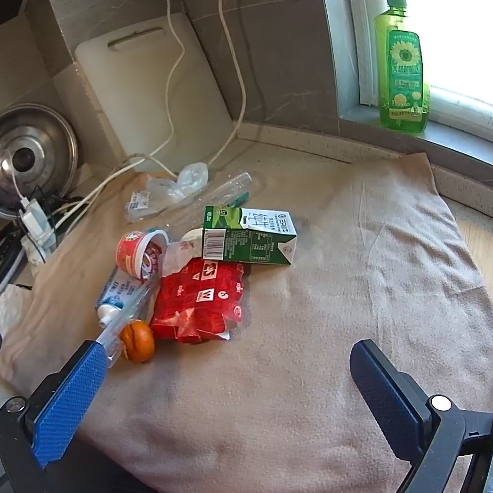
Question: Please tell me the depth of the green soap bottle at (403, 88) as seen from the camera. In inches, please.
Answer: The green soap bottle at (403, 88) sits about 13.2 in away.

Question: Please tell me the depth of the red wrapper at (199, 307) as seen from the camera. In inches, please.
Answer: The red wrapper at (199, 307) sits about 11.2 in away.

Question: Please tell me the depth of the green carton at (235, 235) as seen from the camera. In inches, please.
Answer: The green carton at (235, 235) sits about 12.5 in away.

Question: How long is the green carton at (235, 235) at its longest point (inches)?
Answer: I'd put the green carton at (235, 235) at 4.0 in.

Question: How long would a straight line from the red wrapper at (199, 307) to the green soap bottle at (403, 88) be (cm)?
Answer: That's roughly 43.9 cm.

